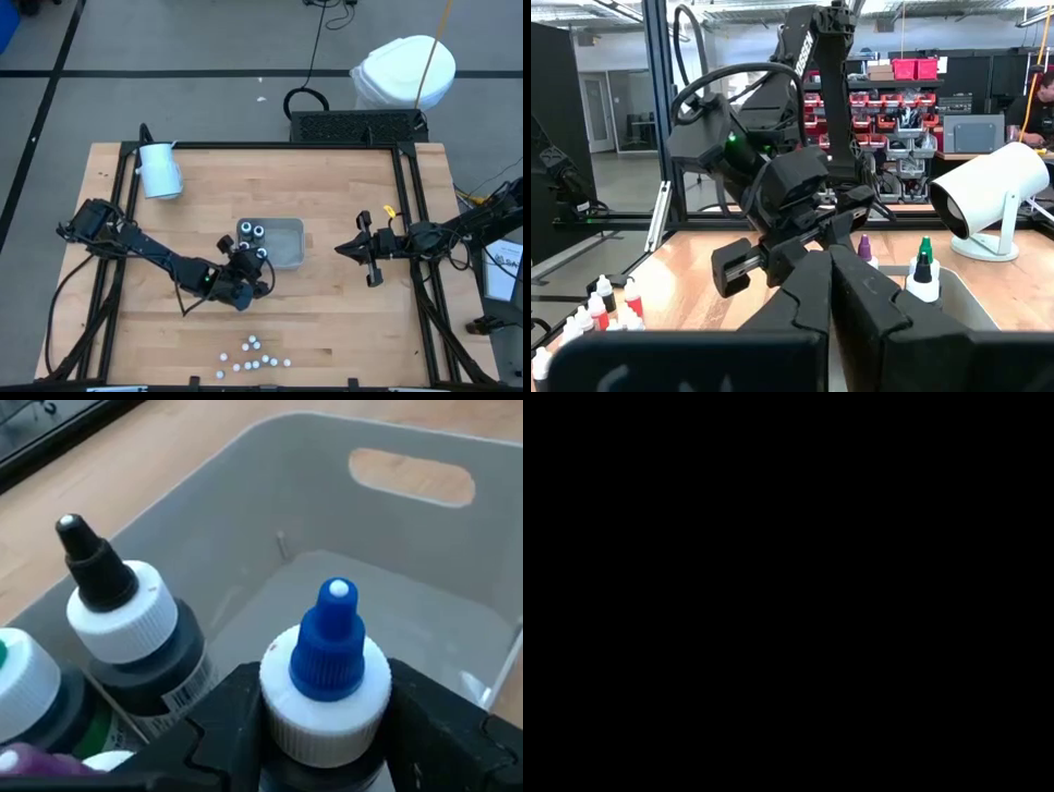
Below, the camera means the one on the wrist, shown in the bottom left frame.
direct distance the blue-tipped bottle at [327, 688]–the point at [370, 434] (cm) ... 13.8
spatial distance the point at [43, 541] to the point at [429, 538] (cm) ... 27.3
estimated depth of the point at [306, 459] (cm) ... 21.6
